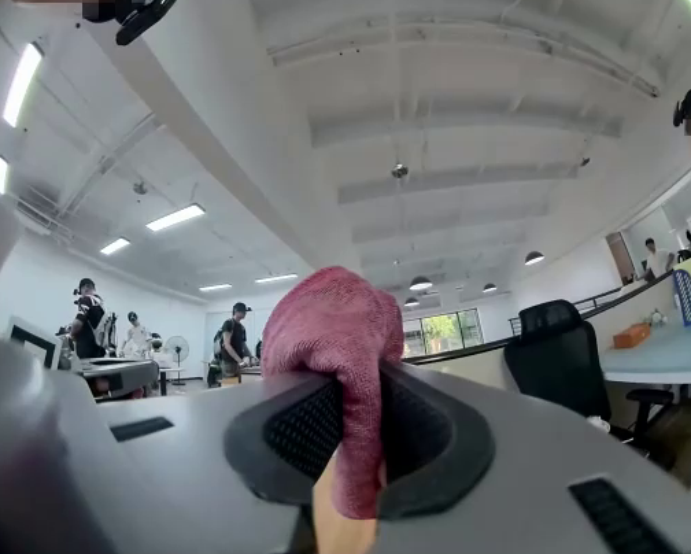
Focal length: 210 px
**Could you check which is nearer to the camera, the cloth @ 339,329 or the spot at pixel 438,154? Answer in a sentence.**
Of the two, the cloth @ 339,329 and the spot at pixel 438,154, the one nearest the camera is the cloth @ 339,329.

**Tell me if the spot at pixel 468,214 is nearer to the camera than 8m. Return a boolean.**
true

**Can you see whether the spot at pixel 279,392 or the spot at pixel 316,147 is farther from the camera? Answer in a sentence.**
In terms of distance to the camera, between the spot at pixel 279,392 and the spot at pixel 316,147 the larger belongs to the spot at pixel 316,147.

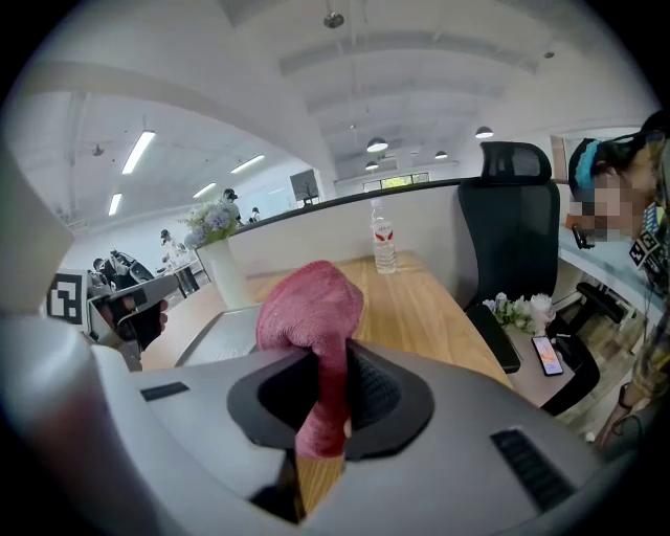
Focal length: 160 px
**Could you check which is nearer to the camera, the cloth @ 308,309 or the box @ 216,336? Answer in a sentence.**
Of the two, the cloth @ 308,309 and the box @ 216,336, the one nearest the camera is the cloth.

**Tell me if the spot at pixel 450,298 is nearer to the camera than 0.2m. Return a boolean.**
false

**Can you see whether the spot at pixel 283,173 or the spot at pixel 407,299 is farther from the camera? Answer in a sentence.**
In terms of distance to the camera, between the spot at pixel 283,173 and the spot at pixel 407,299 the larger belongs to the spot at pixel 283,173.

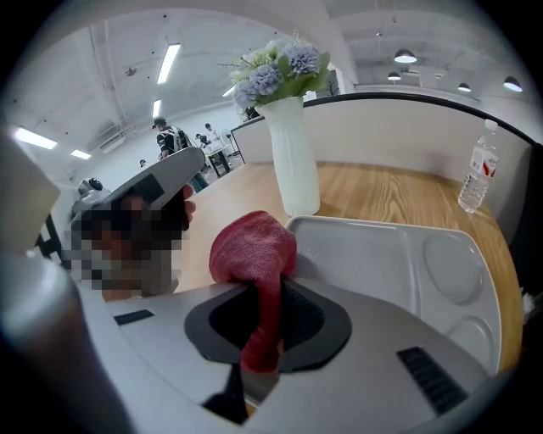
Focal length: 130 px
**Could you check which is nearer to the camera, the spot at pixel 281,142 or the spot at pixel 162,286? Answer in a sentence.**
Of the two, the spot at pixel 281,142 and the spot at pixel 162,286, the one nearest the camera is the spot at pixel 162,286.

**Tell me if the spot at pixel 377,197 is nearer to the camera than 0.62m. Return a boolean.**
true

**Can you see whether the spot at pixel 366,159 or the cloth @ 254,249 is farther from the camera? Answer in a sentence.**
In terms of distance to the camera, between the spot at pixel 366,159 and the cloth @ 254,249 the larger belongs to the spot at pixel 366,159.

